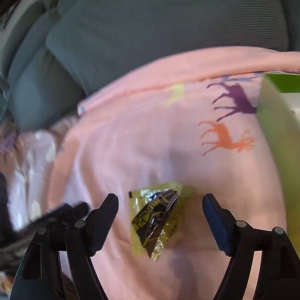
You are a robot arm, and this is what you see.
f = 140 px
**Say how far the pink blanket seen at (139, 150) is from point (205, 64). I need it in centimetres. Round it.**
21cm

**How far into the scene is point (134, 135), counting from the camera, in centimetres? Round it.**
25cm

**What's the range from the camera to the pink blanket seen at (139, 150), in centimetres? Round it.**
23cm

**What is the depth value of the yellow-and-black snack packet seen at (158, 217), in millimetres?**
126mm

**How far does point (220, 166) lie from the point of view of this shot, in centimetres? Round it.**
16cm

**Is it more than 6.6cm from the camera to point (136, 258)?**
Yes

